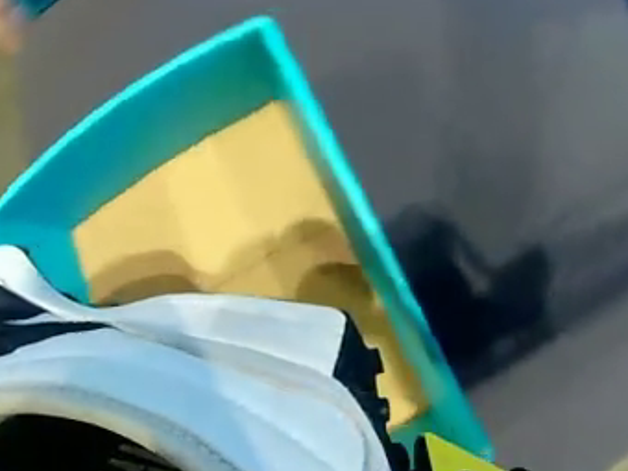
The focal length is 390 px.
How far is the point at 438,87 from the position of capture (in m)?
0.39

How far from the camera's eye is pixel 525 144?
15.04 inches

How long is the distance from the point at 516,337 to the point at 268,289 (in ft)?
0.86

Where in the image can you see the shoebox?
(338, 185)

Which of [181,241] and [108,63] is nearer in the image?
[181,241]

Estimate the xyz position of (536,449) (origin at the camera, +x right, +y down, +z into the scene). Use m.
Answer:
(0.249, 0.245, 0.345)

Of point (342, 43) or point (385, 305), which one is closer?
point (385, 305)

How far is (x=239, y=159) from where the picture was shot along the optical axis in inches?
15.40

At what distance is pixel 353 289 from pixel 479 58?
30.3 cm

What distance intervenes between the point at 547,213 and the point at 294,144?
28.1 cm

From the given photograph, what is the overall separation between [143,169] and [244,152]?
110 mm

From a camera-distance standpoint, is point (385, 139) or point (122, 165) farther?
point (385, 139)

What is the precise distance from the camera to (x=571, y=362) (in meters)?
0.35

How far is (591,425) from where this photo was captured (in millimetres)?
343

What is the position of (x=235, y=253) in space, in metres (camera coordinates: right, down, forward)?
(-0.078, 0.017, 0.382)

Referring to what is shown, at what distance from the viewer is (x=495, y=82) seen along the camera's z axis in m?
0.39

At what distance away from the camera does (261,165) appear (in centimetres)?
38.9

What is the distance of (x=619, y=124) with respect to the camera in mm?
379
